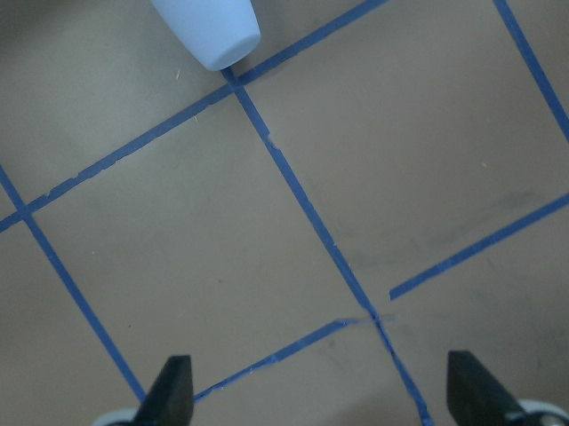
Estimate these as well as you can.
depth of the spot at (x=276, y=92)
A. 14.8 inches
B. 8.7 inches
A
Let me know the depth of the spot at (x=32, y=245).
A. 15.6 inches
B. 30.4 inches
A
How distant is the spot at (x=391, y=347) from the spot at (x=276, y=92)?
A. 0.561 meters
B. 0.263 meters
B
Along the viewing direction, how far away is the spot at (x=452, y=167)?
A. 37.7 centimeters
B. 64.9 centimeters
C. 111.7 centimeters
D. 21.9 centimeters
A
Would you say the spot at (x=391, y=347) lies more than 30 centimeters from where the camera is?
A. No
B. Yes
B
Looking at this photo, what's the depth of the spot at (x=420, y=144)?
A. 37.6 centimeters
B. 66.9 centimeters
A
